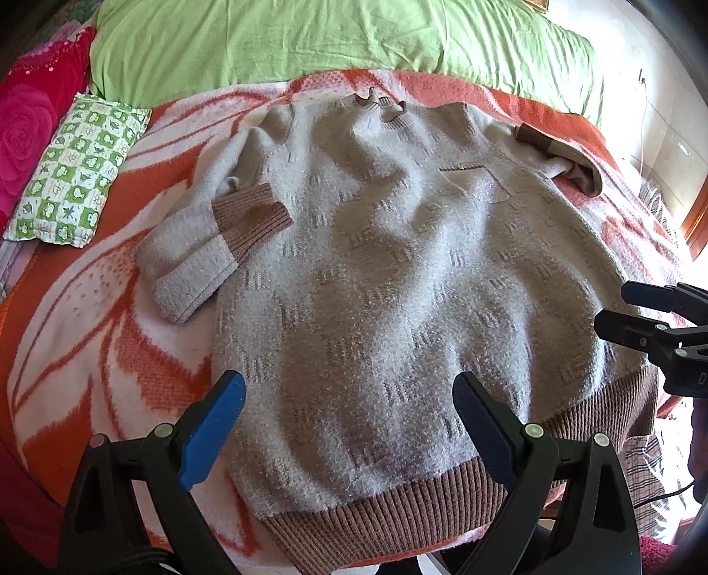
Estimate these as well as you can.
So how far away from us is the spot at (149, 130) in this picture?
Around 15.5in.
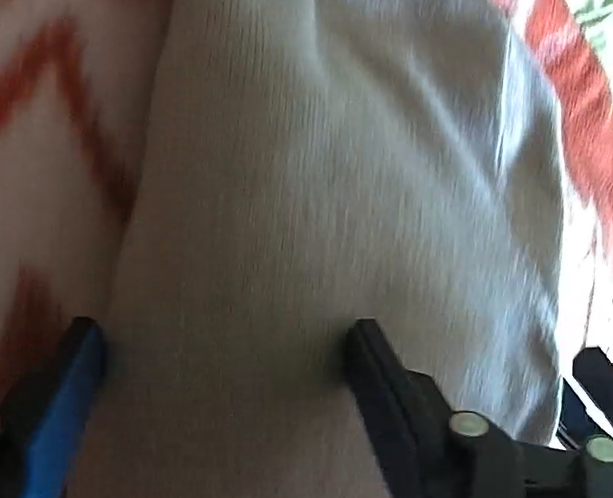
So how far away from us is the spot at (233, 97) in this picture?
Around 4.7in.
